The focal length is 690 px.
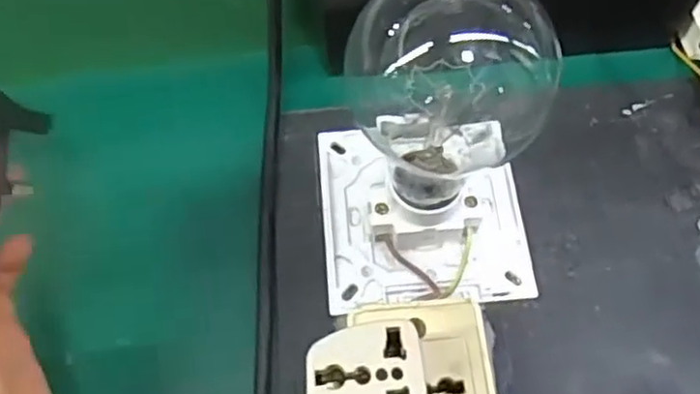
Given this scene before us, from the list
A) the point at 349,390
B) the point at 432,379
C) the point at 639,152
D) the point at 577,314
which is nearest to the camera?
the point at 349,390

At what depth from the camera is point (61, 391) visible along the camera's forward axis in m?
0.287

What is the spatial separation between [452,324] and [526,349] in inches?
1.75

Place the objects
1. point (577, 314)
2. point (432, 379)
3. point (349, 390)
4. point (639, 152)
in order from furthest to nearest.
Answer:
1. point (639, 152)
2. point (577, 314)
3. point (432, 379)
4. point (349, 390)

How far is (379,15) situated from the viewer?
20.5cm

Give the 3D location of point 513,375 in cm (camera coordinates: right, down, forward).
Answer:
(6.7, 7.2, 28.3)

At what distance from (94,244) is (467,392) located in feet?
0.571

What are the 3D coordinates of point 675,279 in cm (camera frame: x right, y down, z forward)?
(14.1, 3.5, 29.9)

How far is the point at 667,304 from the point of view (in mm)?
294

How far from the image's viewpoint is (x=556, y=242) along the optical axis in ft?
1.005

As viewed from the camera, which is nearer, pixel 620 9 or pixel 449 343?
pixel 449 343

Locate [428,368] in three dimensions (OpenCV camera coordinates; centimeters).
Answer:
(2.9, 6.2, 25.6)

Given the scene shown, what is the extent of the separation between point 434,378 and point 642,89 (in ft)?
0.612

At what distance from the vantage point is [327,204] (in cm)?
31.1

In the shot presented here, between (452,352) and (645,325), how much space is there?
0.299 feet

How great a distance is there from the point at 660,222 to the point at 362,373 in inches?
6.58

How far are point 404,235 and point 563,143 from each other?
3.70 inches

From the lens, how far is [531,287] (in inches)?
11.60

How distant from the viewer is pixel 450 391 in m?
0.254

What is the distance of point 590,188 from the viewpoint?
0.319m

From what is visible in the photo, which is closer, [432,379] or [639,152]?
[432,379]

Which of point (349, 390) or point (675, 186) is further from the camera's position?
point (675, 186)

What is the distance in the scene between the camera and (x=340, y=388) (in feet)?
0.740
